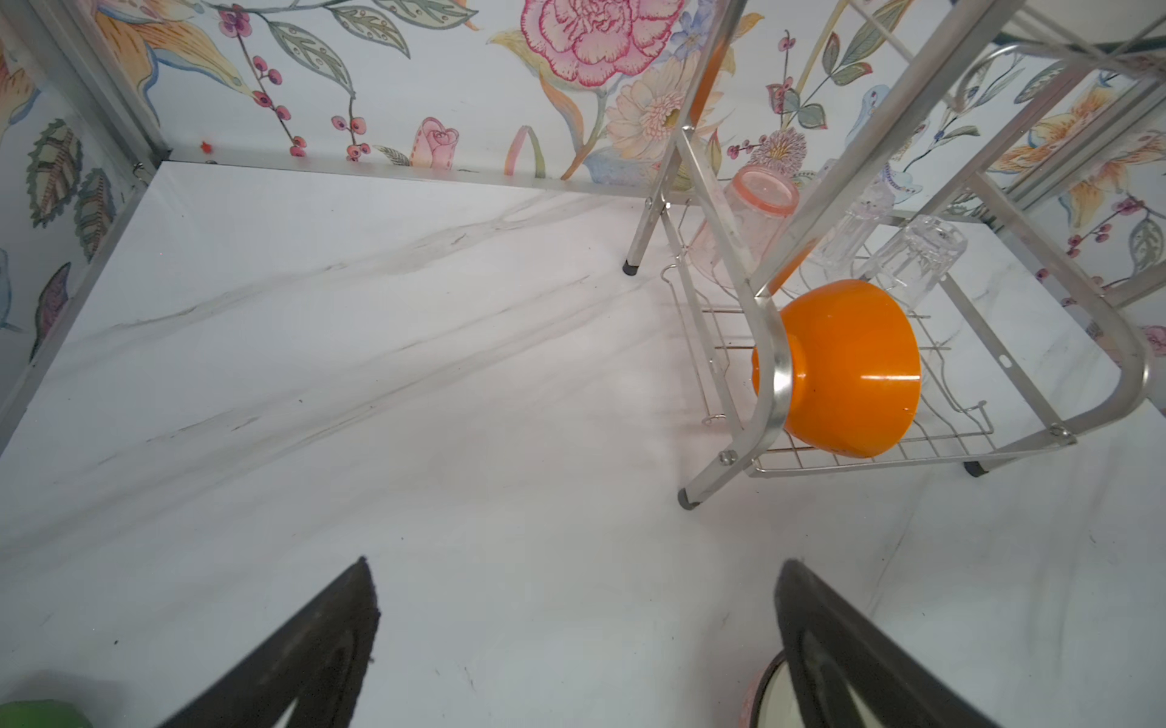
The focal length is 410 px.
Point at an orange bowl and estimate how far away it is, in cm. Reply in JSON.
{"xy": [846, 372], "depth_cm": 24.3}
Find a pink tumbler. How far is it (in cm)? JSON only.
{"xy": [750, 214], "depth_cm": 33.0}
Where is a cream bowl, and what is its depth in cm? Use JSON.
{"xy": [773, 699], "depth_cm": 21.3}
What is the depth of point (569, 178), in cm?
53.3
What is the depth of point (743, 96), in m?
0.499
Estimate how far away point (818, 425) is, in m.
0.257
